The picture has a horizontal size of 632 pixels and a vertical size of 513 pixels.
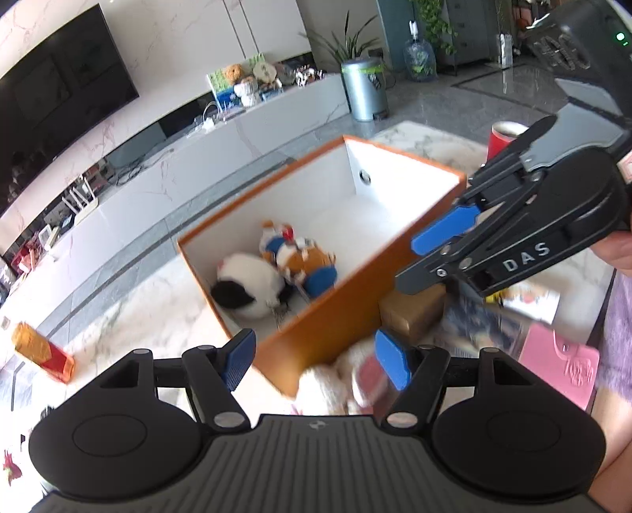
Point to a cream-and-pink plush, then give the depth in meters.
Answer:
(336,385), 0.219 meters

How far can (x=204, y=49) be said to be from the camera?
133.1 centimetres

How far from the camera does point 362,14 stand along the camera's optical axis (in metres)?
1.673

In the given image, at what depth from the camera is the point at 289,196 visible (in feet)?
1.381

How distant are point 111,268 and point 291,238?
1.489 meters

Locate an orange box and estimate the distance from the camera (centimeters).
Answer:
(340, 312), 25.4 centimeters

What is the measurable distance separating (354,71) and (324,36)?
0.552 metres

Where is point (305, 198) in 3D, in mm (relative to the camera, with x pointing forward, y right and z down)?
(439, -17, -98)

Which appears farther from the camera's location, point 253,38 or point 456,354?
point 253,38

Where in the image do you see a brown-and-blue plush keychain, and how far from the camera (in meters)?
(304, 259), 0.348 meters

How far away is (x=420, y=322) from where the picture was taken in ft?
0.890

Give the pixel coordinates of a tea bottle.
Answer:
[42,351]

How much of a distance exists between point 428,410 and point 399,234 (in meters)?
0.209

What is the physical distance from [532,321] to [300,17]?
217.3 centimetres

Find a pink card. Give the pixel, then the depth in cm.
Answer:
[559, 365], 20.9 cm

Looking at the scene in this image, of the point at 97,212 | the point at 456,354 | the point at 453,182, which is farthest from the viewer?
the point at 97,212

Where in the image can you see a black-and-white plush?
(247,286)

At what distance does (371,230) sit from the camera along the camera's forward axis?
1.419 ft

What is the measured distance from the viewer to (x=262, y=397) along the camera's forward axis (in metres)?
0.304

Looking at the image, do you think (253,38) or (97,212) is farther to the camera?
(253,38)

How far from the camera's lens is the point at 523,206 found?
91mm

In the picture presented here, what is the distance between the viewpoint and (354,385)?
0.213 meters

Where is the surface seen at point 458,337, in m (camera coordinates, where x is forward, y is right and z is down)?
(0.268, 0.143, 0.075)
